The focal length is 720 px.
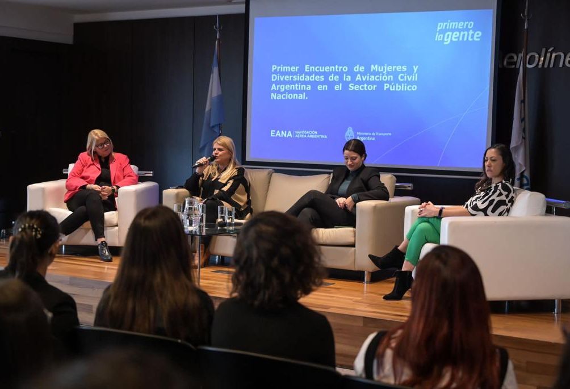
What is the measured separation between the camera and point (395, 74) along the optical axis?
6.55 m

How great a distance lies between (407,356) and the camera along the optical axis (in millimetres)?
1715

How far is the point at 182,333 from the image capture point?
202 centimetres

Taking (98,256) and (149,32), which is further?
(149,32)

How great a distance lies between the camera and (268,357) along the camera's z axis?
155cm

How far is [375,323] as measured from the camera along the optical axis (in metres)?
4.08

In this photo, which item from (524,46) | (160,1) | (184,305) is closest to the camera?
(184,305)

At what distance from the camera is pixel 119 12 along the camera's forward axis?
8500 mm

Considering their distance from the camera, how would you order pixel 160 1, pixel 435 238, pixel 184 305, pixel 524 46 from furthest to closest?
1. pixel 160 1
2. pixel 524 46
3. pixel 435 238
4. pixel 184 305

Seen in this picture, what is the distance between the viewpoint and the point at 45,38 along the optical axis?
332 inches

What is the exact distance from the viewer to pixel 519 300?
495 cm

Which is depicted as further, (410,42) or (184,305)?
(410,42)

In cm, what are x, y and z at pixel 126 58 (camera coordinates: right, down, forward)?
(-188, -161, 849)

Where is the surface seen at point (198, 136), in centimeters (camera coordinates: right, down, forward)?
(-98, -66, 817)

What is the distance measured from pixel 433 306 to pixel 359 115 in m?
5.11

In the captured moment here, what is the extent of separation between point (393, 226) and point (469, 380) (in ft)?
12.7

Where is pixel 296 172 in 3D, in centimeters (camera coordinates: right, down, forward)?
(12, -23, 738)

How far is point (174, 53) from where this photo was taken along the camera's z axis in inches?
324

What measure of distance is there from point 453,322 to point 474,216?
3193mm

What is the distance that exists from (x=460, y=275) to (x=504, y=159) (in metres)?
3.20

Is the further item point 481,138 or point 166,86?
point 166,86

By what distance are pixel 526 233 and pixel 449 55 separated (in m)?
2.37

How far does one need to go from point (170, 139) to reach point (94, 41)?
62.1 inches
